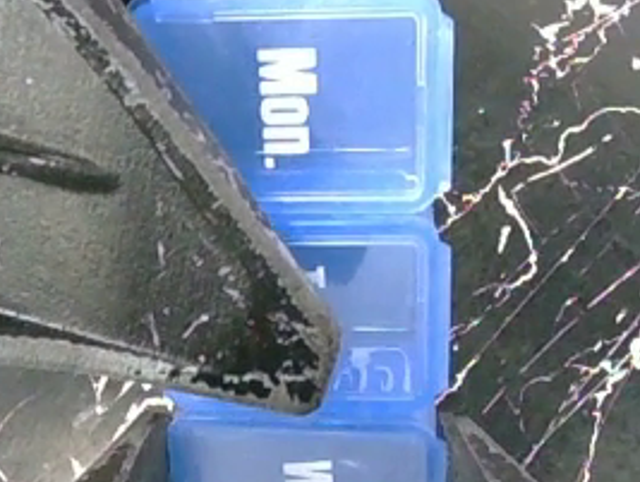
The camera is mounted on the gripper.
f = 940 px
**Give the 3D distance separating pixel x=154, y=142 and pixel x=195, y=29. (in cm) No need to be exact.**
About 2 centimetres

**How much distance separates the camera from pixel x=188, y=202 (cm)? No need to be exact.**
About 10 centimetres

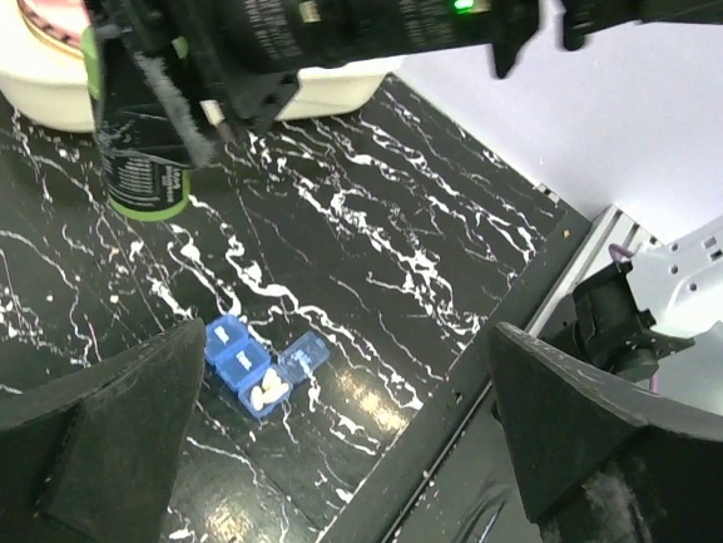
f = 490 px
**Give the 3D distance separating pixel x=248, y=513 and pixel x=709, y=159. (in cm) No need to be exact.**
About 66 centimetres

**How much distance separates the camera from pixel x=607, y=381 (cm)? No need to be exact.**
About 10 centimetres

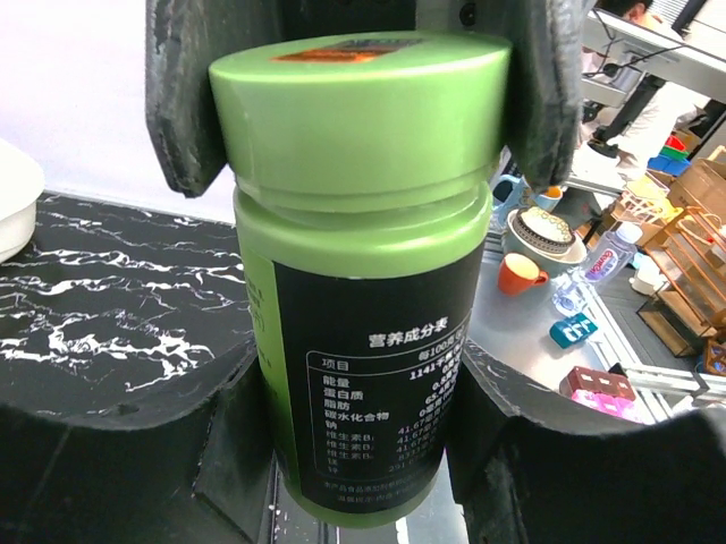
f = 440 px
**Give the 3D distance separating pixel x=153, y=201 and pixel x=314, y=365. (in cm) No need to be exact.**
About 70 centimetres

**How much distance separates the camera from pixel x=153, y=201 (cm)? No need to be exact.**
About 69 centimetres

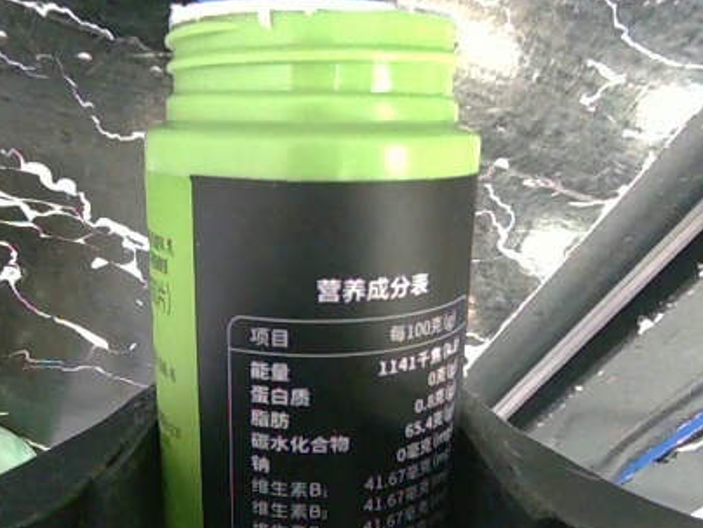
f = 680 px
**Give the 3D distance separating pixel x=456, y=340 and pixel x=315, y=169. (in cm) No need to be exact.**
About 3 centimetres

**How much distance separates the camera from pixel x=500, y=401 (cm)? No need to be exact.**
About 27 centimetres

